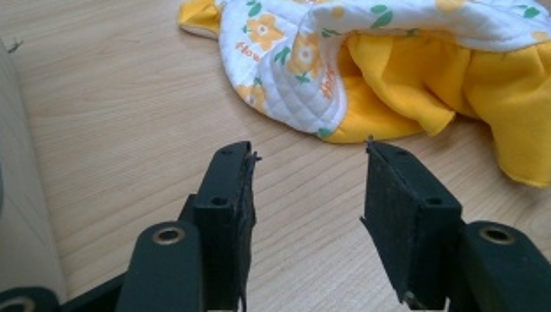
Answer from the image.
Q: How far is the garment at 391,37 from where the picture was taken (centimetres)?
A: Depth: 21.2 cm.
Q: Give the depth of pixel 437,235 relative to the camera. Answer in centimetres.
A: Somewhere near 7.2 cm.
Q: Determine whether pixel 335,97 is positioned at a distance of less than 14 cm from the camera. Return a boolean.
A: false
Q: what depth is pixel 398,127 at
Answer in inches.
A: That's 9.2 in.
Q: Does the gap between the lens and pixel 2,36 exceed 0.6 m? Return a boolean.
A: false
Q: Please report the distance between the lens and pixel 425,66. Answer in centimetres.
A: It's 22.0 cm away.
